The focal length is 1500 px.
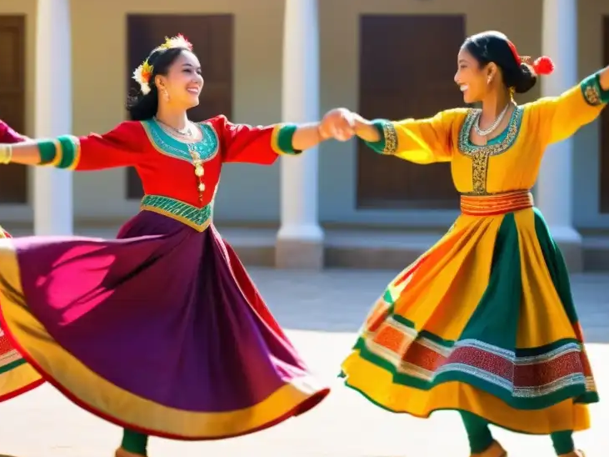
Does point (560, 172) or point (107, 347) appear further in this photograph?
point (560, 172)

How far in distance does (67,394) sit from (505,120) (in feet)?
5.93

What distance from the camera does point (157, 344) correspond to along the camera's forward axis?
5101 mm

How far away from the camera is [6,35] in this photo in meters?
15.4

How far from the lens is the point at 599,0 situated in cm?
1501

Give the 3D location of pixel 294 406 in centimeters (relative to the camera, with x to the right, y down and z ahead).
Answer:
(-3, 59, 502)

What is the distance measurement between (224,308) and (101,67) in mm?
10564

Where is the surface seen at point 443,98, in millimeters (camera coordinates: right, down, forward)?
(1403, -1306, 15150)

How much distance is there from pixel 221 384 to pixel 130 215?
10326mm

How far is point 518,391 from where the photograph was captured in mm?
4989

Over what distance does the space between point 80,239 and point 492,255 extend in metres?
1.43

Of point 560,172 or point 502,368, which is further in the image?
point 560,172

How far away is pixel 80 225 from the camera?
1490 cm

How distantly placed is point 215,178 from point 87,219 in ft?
33.2

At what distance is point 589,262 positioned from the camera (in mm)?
13231

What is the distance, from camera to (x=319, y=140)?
543 centimetres

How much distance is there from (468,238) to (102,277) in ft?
4.22

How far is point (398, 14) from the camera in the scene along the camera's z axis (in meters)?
15.2

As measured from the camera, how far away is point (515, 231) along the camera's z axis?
5228 mm

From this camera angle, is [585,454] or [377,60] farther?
[377,60]

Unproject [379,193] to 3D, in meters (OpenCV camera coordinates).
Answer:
(0.76, -0.36, 15.33)
